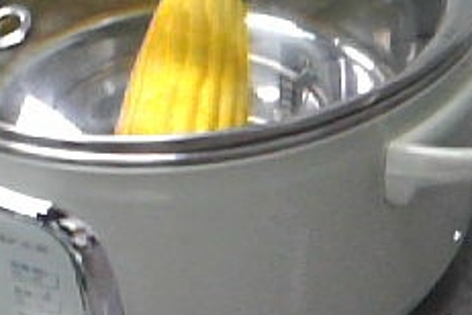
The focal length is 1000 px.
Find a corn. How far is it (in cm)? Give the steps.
Location: (186, 86)
Edge pixels: (142, 48), (248, 48)
Size in pixels = 248 - 142 = 106 px
Real size ≈ 4.4 cm
Depth = focal length * real size / size in pixels = 1000 * 4.4 / 106 = 41.5 cm
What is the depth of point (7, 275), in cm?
32.0
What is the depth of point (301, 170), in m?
0.299
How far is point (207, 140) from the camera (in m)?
0.291
